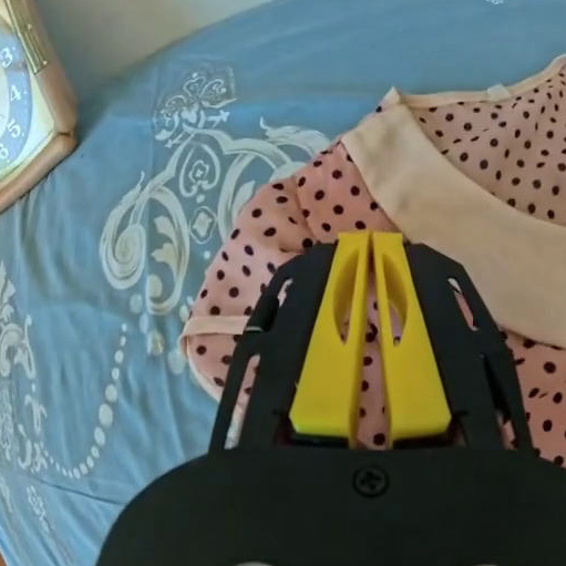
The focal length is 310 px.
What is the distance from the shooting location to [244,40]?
0.316 m

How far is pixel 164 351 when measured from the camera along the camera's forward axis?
0.234 meters

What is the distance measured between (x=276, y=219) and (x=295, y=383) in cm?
14.3

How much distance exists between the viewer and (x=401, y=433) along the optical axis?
2.41 inches

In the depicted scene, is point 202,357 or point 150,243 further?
point 150,243

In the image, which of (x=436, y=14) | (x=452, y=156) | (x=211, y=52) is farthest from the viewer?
(x=211, y=52)

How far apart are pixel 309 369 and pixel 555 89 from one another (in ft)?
0.973

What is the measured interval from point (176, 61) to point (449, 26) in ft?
1.139

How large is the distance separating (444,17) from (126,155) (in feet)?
1.267

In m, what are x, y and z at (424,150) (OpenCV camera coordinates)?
(0.096, -0.093, 0.189)

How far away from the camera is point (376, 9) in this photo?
0.261m

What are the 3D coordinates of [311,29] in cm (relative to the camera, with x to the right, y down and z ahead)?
(1.5, -28.4, 28.2)

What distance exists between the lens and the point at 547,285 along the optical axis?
0.458ft

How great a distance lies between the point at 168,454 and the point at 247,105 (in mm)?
303

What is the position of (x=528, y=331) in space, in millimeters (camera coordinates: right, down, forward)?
(136, 32, 139)

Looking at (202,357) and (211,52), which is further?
(211,52)

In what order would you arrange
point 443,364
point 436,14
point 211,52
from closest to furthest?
1. point 443,364
2. point 436,14
3. point 211,52

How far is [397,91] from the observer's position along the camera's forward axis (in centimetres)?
20.6

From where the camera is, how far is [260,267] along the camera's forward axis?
0.648 feet

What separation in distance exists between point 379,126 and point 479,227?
0.341 ft

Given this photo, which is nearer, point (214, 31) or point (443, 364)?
point (443, 364)

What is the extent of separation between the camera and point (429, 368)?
0.226 feet

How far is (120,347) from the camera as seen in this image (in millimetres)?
252
